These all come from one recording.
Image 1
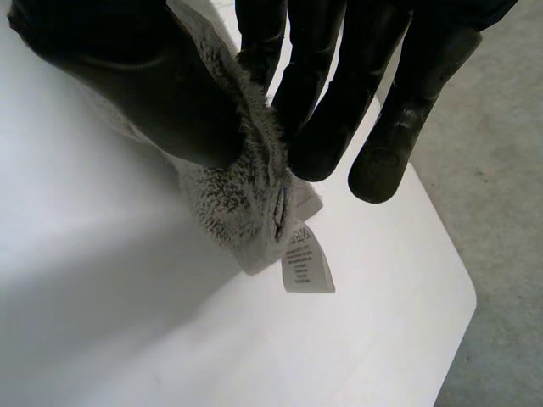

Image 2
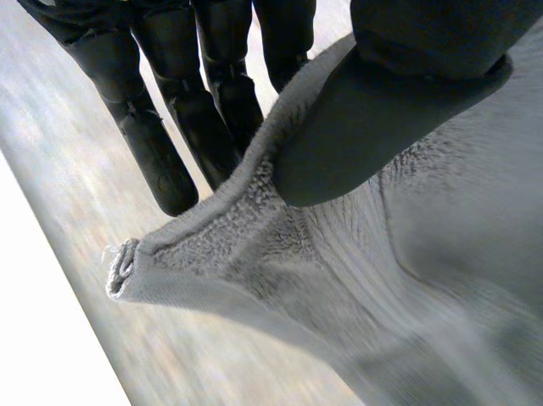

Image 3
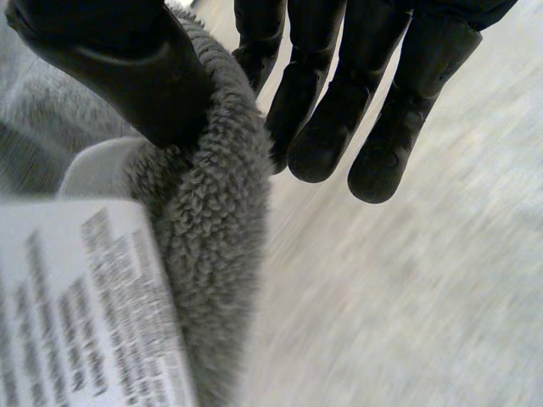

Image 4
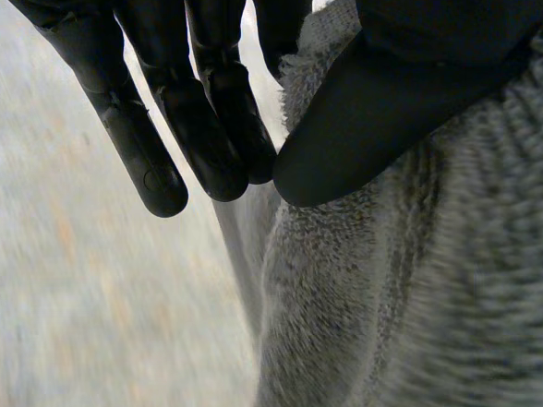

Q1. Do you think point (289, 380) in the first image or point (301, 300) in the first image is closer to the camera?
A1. point (289, 380) in the first image

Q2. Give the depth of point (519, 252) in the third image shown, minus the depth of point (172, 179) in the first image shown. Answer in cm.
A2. 17.7

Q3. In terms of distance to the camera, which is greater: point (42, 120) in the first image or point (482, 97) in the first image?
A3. point (482, 97) in the first image

